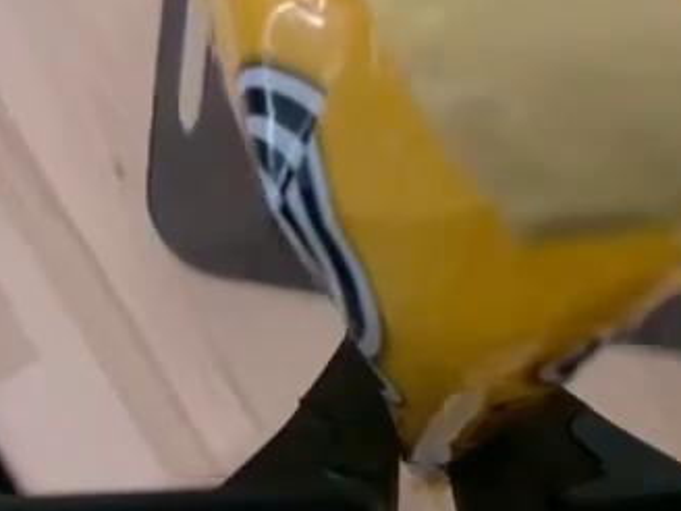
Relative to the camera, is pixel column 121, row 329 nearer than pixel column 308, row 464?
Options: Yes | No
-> No
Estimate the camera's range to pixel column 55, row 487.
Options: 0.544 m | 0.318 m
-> 0.318 m
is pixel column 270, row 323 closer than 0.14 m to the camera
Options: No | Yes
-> No
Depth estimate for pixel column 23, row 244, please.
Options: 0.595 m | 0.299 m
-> 0.299 m
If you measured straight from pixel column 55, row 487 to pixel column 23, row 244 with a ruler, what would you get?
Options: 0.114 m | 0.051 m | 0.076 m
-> 0.114 m
